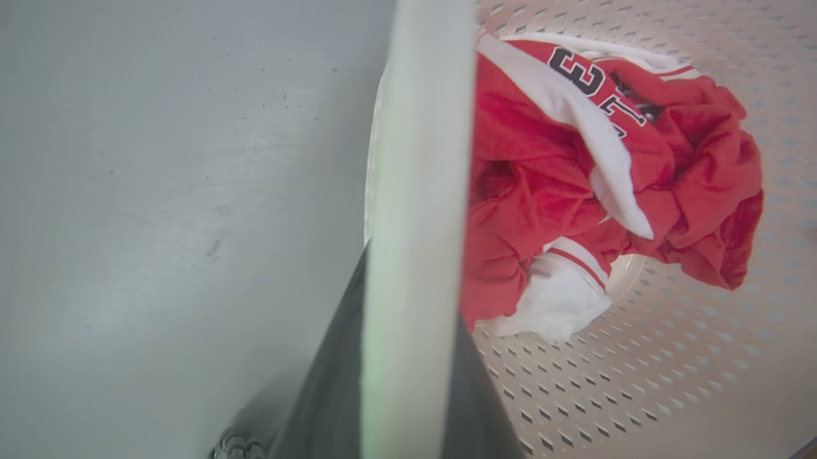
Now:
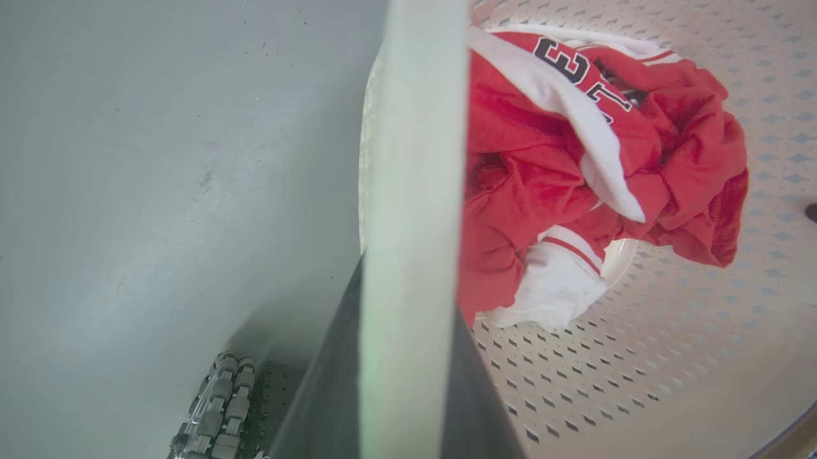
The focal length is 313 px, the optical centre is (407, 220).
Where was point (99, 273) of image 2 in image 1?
[99, 351]
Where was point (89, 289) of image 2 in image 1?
[89, 366]
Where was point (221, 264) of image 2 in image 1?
[233, 340]
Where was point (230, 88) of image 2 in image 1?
[246, 147]
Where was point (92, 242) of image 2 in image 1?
[91, 318]
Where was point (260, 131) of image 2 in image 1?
[279, 193]
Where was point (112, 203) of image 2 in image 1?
[112, 276]
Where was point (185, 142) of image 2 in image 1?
[194, 208]
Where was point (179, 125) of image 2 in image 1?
[187, 190]
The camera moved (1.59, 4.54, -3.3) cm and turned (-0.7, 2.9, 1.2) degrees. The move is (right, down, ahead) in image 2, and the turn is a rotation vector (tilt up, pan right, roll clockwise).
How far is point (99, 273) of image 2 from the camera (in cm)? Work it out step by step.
In image 1: (99, 351)
Lens distortion: too large to triangulate
Depth ≈ 20.5 cm
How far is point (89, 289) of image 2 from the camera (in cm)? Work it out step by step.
In image 1: (89, 366)
Lens distortion: too large to triangulate
Depth ≈ 20.8 cm
